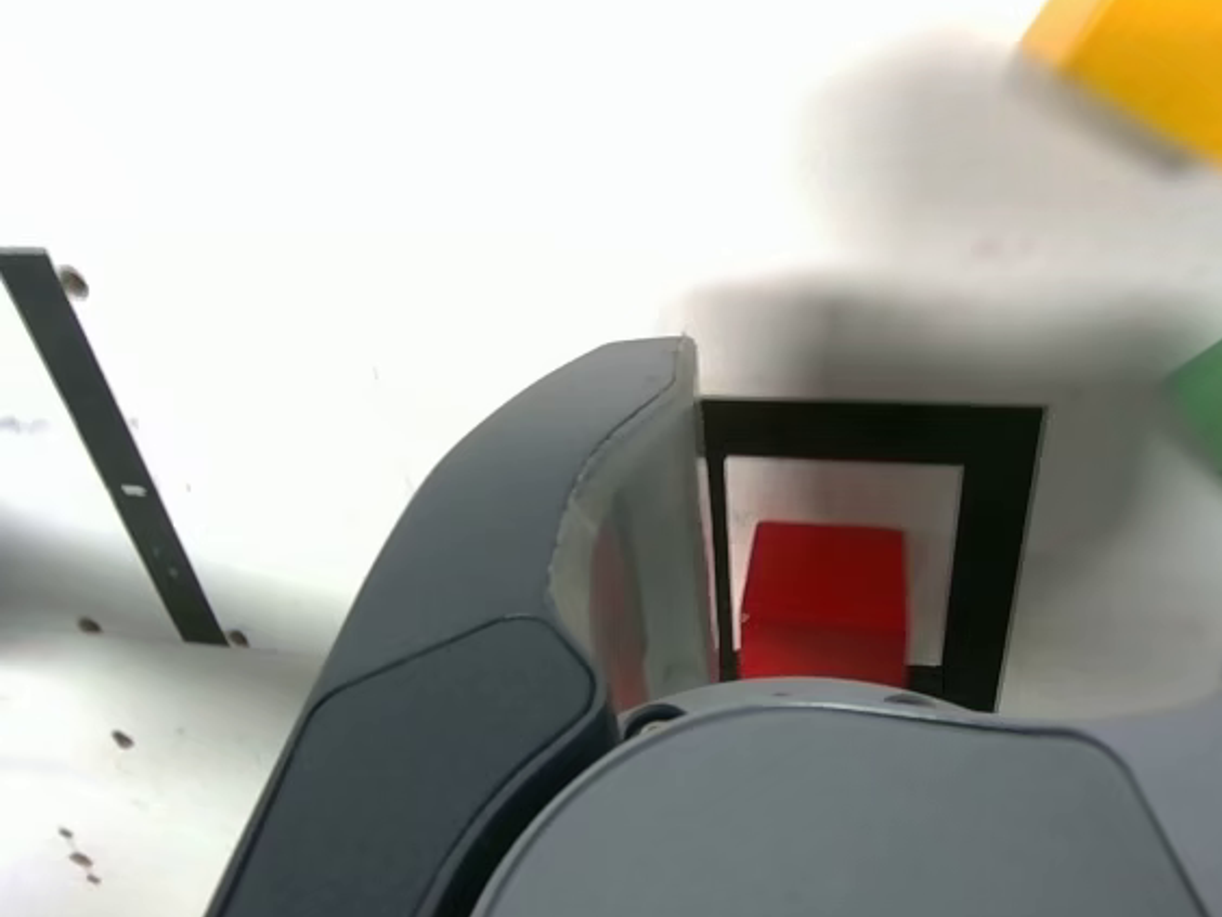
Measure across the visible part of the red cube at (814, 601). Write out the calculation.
True span ≈ 4.0 cm
Edge pixels: (742, 598), (908, 605)
Span in the image = sqrt((908 - 742)^2 + (605 - 598)^2) = 166 px
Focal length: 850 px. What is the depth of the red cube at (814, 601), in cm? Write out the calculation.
Distance = focal length * true span / span in the image = 850 * 4.0 / 166 = 20.5 cm
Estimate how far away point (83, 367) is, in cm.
25.3
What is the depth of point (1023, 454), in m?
0.211
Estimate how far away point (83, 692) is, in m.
0.339
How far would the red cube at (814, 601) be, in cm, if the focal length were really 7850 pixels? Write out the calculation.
Distance = focal length * true span / span in the image = 7850 * 4.0 / 166 = 189.2 cm
